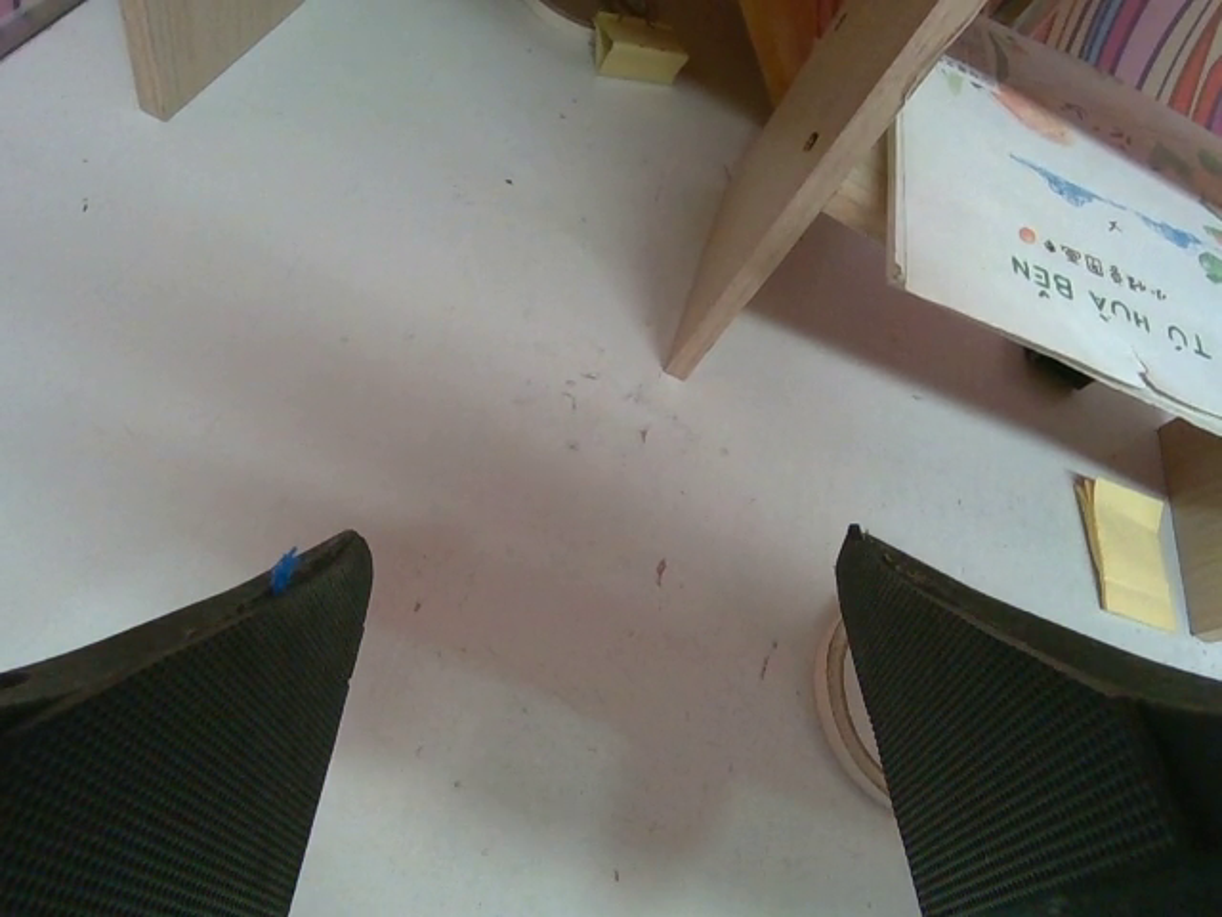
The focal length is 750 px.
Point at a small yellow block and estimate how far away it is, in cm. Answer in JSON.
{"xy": [634, 48], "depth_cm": 43.1}
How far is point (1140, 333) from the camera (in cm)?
25.3
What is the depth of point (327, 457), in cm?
27.6
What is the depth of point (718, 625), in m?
0.30
